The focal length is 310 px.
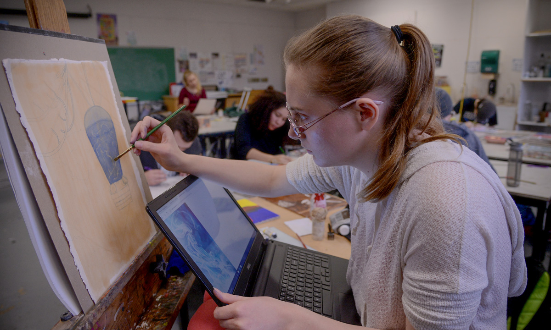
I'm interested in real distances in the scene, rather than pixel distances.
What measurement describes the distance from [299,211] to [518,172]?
1.47 meters

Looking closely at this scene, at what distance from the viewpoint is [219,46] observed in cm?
689

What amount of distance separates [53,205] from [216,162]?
1.57ft

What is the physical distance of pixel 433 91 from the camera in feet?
2.33

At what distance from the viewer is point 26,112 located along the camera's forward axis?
53 cm

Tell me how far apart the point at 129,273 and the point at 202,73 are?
657 centimetres

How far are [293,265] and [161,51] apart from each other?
6.10 m

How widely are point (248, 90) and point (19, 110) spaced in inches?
178

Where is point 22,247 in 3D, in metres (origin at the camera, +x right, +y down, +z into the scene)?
(-1.99, 0.65, 2.48)

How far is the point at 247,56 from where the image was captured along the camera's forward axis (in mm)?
7379

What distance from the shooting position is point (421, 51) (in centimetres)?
67

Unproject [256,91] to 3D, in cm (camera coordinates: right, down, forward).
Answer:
(-42, -163, 697)

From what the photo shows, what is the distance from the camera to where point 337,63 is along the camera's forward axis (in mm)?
627

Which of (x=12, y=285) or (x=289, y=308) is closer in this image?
(x=289, y=308)

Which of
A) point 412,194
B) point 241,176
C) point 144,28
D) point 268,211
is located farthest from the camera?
point 144,28

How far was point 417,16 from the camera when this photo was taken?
5461 mm

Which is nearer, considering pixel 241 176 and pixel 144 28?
pixel 241 176

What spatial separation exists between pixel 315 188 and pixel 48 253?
727 millimetres

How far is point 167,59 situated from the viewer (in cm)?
614

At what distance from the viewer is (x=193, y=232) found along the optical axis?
2.33ft

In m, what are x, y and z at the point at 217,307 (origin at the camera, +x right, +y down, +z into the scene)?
(-0.11, 0.27, 0.60)

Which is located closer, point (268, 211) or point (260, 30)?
point (268, 211)

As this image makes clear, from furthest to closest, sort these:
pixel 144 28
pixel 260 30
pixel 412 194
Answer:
1. pixel 260 30
2. pixel 144 28
3. pixel 412 194
